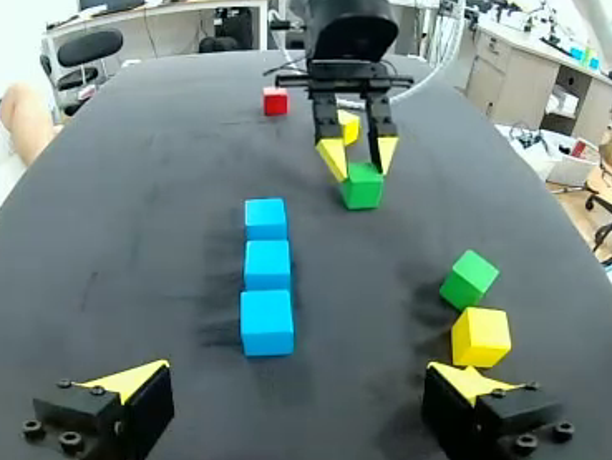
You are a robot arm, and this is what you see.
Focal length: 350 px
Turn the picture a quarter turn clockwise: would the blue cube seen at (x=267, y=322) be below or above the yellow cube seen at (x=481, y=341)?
above
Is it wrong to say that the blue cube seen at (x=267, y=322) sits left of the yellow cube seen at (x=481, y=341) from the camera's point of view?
no
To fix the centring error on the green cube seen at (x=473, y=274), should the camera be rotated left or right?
right
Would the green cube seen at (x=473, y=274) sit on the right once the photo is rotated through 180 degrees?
no
